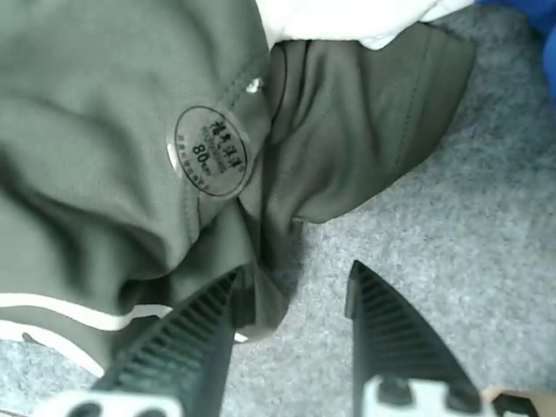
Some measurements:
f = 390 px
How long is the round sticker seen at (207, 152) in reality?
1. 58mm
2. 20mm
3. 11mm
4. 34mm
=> 4
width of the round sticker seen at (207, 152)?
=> 21mm
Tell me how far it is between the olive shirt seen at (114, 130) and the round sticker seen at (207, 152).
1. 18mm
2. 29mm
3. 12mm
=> 2
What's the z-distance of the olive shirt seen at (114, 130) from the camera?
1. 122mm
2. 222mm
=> 1
